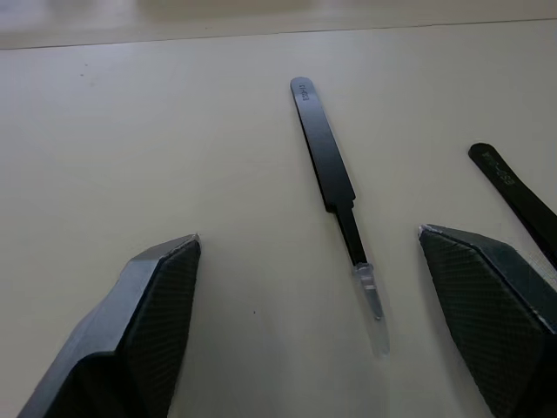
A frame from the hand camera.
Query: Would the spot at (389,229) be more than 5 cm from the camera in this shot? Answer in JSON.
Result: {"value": true}
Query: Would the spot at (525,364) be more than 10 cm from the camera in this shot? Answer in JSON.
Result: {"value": false}
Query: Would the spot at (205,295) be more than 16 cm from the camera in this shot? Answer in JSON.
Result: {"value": false}
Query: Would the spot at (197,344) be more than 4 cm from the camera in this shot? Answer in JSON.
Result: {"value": true}
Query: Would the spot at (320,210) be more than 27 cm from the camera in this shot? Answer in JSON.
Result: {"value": false}
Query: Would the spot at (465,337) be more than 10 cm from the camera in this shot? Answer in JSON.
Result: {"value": false}
